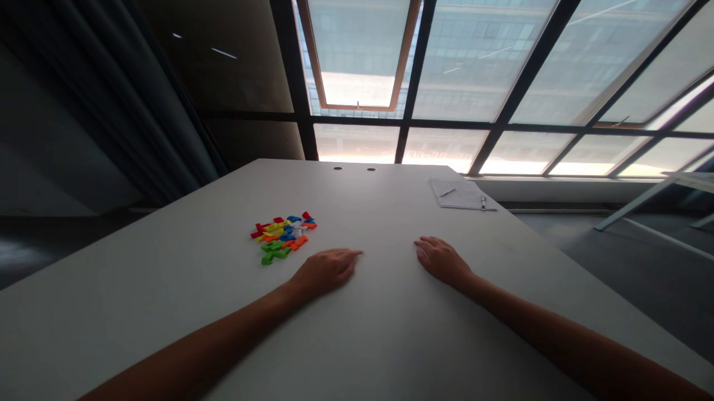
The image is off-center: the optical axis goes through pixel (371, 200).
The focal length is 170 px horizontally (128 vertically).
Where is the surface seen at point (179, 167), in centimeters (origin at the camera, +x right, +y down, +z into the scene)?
(-151.9, -34.8, 137.9)

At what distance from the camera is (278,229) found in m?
0.498

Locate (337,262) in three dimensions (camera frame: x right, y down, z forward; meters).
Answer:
(-0.070, 0.170, 0.355)

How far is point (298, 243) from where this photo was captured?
0.458 metres

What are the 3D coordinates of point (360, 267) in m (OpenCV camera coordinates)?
(-0.024, 0.209, 0.404)

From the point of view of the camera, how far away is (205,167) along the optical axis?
1505 mm

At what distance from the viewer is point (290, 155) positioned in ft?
5.101

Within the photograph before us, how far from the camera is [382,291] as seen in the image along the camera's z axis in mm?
346

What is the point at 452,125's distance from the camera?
4.925 feet

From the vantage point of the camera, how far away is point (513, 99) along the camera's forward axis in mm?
1357

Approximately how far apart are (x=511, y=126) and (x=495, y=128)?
0.132m

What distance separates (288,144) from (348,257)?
1509 mm

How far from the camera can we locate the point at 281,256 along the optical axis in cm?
41.7

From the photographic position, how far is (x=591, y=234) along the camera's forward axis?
169.4 cm
